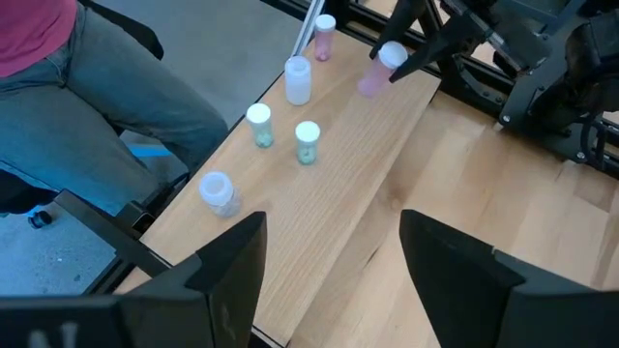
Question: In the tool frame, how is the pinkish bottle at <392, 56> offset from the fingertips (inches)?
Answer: 2.4 right, 2.2 up, 8.1 forward

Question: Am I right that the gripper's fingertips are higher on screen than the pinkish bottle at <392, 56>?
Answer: no

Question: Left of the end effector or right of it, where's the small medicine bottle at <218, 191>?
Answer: left

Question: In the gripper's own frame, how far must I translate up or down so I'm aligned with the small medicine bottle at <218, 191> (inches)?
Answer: 2.8 down

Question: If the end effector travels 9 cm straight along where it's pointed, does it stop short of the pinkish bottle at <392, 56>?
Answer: yes

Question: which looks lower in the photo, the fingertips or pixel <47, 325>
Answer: pixel <47, 325>

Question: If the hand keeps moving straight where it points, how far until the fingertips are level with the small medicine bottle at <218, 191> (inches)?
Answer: 7.3

